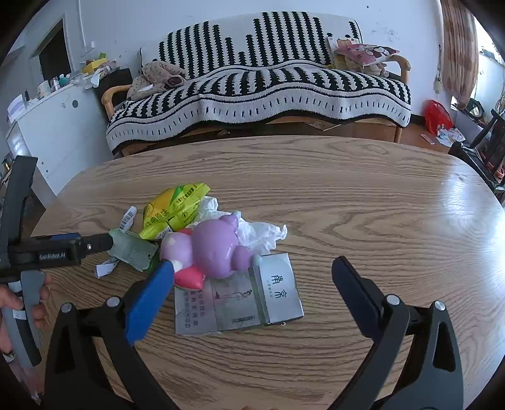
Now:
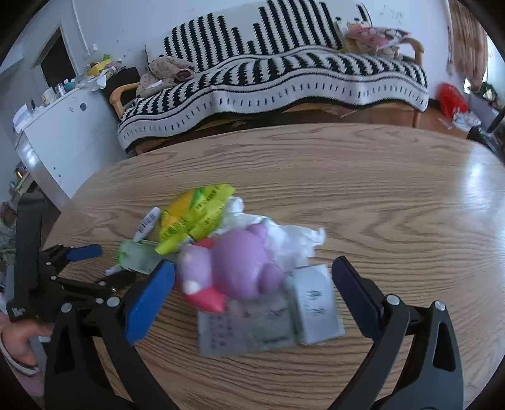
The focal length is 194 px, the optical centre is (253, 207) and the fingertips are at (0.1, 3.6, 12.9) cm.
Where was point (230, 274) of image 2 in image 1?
[208, 254]
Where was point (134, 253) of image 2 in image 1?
[118, 242]
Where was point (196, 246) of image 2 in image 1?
[177, 233]
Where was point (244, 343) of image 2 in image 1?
[215, 322]
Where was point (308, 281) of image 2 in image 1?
[272, 267]
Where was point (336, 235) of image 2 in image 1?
[299, 233]
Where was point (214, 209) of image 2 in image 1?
[191, 204]
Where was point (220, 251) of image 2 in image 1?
[199, 236]
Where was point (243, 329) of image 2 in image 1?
[214, 309]
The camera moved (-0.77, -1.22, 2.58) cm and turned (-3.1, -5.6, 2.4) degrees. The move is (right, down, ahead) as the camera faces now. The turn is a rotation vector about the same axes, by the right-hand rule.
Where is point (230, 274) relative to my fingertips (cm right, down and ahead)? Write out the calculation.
Match in image 1: (208, 254)
Lens distortion: small
With the camera's turn undone = (208, 254) rotated by (3.1, 5.6, -2.4) degrees = (230, 244)
Disparity in y = 244 − 274 = -30 px
Pixels from centre = 244 − 207 = 37 px
Depth = (focal length × move down − pixels from centre × move ahead) ÷ disparity = (194 × (-1.22) − 37 × 2.58) ÷ (-30) = (-236.68 − 95.46) ÷ (-30) = -332.14 ÷ (-30) = 11.1 cm
Right of the camera ≈ -1.4 cm
Down from the camera ≈ 4.0 cm
Offset = (right, down, depth) − fingertips = (-1.4, 4.0, 11.1) − (0.1, 3.6, 12.9) = (-1.5, 0.4, -1.8) cm
If I closed now, would that point be between the fingertips? yes
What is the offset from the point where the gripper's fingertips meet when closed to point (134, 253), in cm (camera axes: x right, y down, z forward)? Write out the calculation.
Match in image 1: (118, 242)
Lens distortion: large, but it mostly cancels out here
With the camera's turn undone = (118, 242) rotated by (3.1, 5.6, -2.4) degrees = (147, 234)
Disparity in y = 234 − 253 = -19 px
Pixels from centre = 234 − 207 = 27 px
Depth = (focal length × move down − pixels from centre × move ahead) ÷ disparity = (194 × (-1.22) − 27 × 2.58) ÷ (-19) = (-236.68 − 69.66) ÷ (-19) = -306.34 ÷ (-19) = 16.1 cm
Right of the camera ≈ -11.8 cm
Down from the camera ≈ 4.6 cm
Offset = (right, down, depth) − fingertips = (-11.8, 4.6, 16.1) − (0.1, 3.6, 12.9) = (-11.9, 1.0, 3.2) cm
If I closed now, would that point be between the fingertips? no
